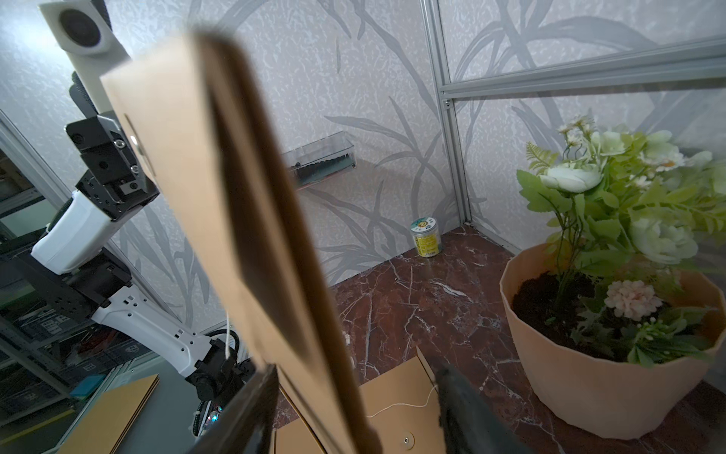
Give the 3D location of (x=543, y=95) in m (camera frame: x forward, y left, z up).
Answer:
(0.463, -0.344, 0.226)

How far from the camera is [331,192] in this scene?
786 mm

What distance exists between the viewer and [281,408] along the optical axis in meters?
0.535

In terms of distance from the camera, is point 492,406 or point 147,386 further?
point 147,386

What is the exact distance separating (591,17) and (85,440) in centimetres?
128.0

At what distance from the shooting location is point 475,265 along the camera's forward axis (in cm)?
67.2

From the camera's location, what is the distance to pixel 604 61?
33.9cm

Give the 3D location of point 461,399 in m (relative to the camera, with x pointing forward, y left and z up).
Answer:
(0.075, -0.032, -0.047)

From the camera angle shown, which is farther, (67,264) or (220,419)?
(67,264)

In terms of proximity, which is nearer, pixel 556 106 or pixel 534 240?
pixel 556 106

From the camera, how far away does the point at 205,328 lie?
87.3 cm

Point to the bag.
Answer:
[243,220]

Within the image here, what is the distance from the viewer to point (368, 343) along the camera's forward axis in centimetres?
59.3

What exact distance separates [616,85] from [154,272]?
3.624 ft

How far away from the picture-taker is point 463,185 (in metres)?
0.824

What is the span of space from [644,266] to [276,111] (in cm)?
73.8

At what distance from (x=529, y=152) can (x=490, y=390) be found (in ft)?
1.231

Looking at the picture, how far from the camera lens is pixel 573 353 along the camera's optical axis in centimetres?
26.8
